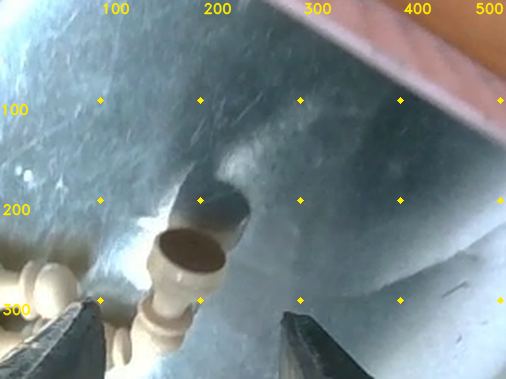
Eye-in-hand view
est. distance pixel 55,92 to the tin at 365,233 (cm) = 7.0
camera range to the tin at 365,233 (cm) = 16.4
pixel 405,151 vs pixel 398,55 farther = pixel 405,151
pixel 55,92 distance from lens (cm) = 15.9
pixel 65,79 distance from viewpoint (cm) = 15.8
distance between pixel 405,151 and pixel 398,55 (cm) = 5.0
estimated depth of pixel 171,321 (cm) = 16.5
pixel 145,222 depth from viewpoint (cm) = 16.8
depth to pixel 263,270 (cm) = 17.0
